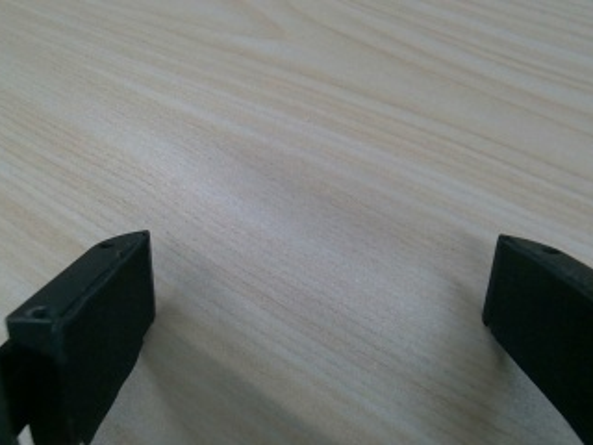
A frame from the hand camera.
Of the surface at [562, 195] and the surface at [391, 52], which has the smaller depth? Use a full sentence. In this photo, of the surface at [562, 195] and the surface at [391, 52], the one closer to the camera is the surface at [562, 195].
How far off is the surface at [358, 206] from whoever took this picture? Use a full sentence. The z-distance from the camera to the surface at [358, 206] is 0.118 m.
How far is the surface at [299, 399] from where the picture was taken? Use a full sentence. The range from the camera to the surface at [299, 399] is 0.093 m.
Which is at a greater distance from the camera, the surface at [0, 149] or the surface at [134, 19]? Use a full sentence. Looking at the surface at [0, 149] and the surface at [134, 19], the one further back is the surface at [134, 19].
